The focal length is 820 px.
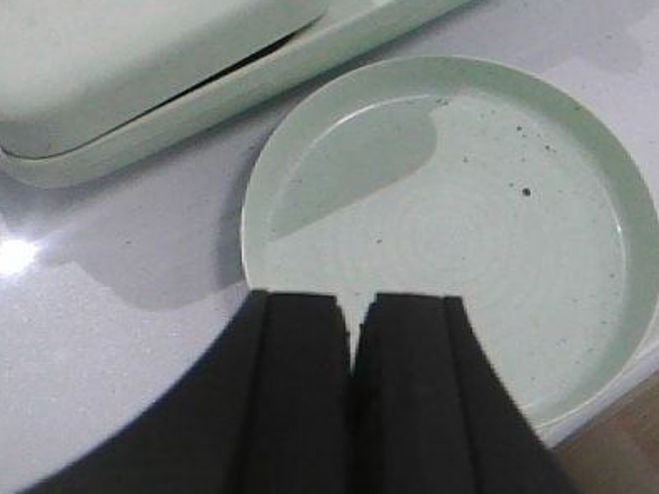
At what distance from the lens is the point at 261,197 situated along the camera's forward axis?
0.371 metres

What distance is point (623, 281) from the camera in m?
0.361

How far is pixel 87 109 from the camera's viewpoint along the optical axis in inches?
12.28

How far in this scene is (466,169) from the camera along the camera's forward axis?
0.387 metres

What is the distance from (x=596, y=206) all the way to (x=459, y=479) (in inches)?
12.70

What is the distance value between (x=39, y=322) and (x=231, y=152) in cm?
11.4

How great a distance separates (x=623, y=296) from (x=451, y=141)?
106mm

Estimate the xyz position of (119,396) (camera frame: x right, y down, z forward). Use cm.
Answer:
(-8.7, 6.1, 35.1)

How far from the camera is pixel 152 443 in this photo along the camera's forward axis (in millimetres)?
80

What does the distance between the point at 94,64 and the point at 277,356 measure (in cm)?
23.6

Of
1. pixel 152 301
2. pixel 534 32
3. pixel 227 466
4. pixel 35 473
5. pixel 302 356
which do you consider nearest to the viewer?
pixel 227 466

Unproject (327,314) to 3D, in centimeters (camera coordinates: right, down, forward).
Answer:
(0.0, 0.9, 11.0)

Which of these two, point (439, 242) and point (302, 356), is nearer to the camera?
point (302, 356)

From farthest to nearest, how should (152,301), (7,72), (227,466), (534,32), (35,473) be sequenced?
(534,32), (152,301), (35,473), (7,72), (227,466)

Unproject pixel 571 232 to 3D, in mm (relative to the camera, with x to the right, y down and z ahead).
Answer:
(111, -6, 373)

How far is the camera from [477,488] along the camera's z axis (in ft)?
0.257

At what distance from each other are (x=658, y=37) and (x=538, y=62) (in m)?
0.068

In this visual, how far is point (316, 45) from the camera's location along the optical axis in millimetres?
357

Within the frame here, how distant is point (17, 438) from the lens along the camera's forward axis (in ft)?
1.132

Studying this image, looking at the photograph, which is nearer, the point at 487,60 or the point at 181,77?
the point at 181,77

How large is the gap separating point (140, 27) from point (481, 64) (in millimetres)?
170

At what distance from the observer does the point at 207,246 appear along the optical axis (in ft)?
1.237

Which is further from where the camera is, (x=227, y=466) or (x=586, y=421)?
(x=586, y=421)
